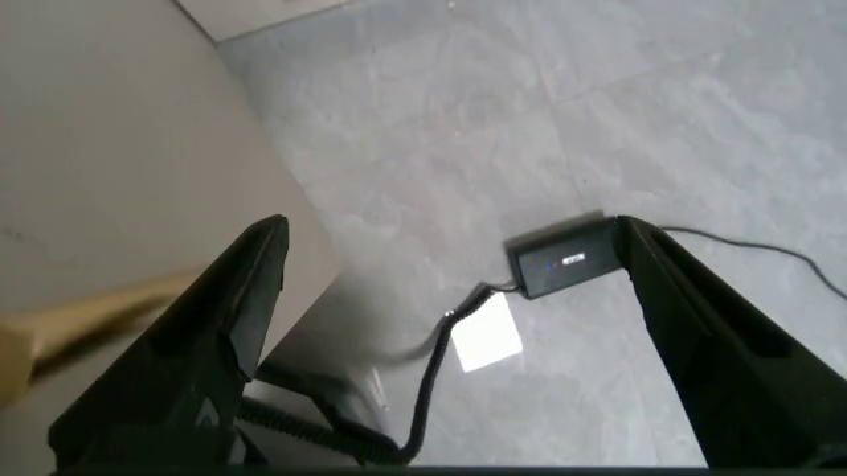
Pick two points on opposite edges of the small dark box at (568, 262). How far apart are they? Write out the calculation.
True size ≈ 9.9 cm
Edge pixels: (559, 230), (575, 283)
Size in the image = sqrt((575 - 559)^2 + (283 - 230)^2) = 55 px
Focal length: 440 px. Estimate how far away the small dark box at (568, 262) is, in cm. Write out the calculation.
Depth = focal length * true size / size in the image = 440 * 9.9 / 55 = 79.2 cm
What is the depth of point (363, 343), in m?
0.787
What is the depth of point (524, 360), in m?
0.812
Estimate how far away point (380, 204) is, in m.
0.759
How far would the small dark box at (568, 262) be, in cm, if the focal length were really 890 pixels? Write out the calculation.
Depth = focal length * true size / size in the image = 890 * 9.9 / 55 = 160.2 cm
